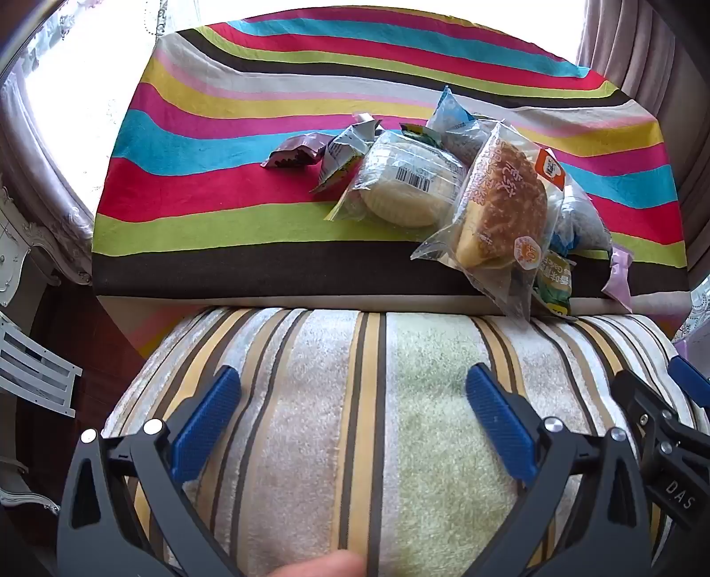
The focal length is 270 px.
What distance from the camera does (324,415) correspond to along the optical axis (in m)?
0.10

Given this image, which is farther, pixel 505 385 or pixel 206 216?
pixel 206 216

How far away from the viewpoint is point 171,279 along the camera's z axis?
17.8 centimetres

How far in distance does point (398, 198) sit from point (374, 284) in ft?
0.19

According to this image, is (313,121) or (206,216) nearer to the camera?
(206,216)

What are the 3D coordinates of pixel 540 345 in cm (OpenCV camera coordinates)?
(10.2, 2.9, 12.2)

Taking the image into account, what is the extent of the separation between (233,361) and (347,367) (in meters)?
0.05

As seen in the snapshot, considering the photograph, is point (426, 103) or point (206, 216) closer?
point (206, 216)

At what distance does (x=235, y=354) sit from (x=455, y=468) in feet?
0.36

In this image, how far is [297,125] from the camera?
28.4cm

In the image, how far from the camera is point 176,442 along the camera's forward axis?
2.38 inches

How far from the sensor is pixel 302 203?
0.696 feet

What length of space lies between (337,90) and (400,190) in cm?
28.6

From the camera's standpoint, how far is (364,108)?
30.6 cm

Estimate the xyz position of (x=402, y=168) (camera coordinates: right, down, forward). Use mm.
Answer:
(33, -84, 170)

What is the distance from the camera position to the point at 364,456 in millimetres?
84

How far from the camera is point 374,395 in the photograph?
105mm

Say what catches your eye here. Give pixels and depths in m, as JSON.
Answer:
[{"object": "pale round cake", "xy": [408, 187], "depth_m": 0.168}, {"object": "bright striped cloth", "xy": [221, 132], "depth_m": 0.276}]
